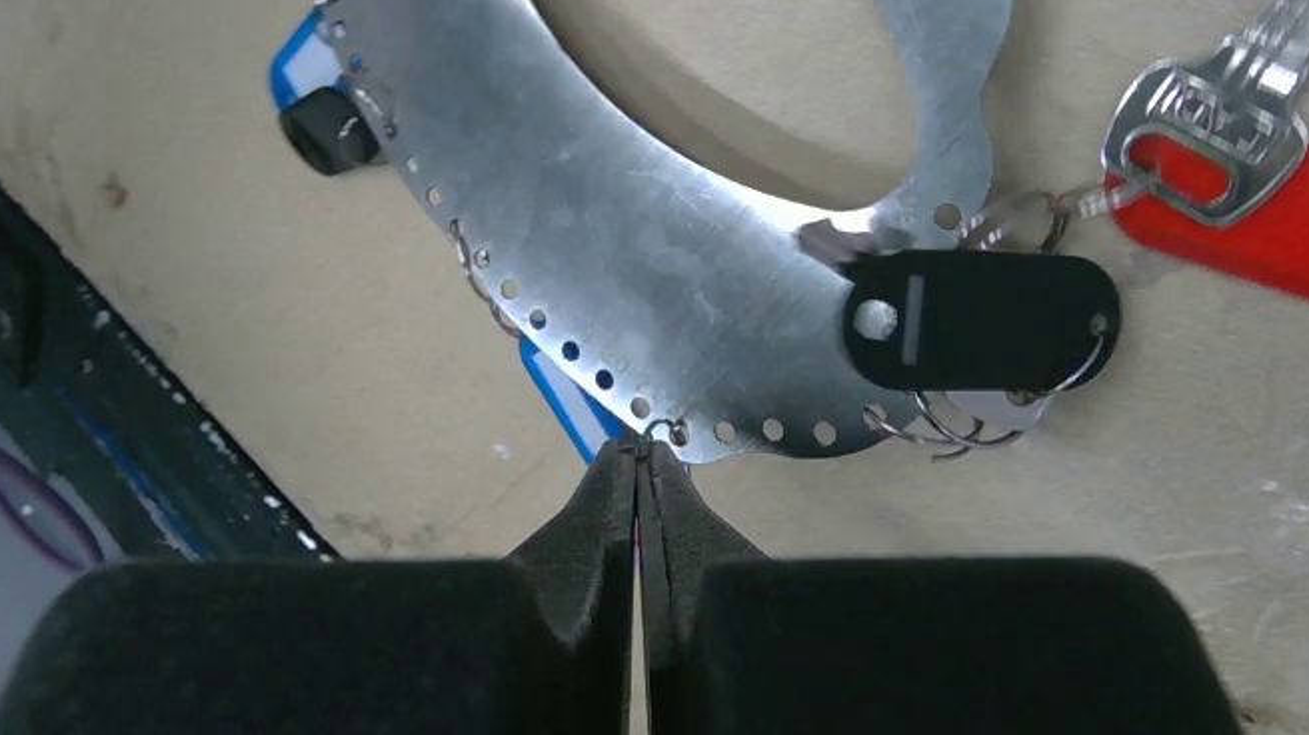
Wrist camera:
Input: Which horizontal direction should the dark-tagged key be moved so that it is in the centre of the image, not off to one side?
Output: left
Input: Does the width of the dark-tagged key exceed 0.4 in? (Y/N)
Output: Y
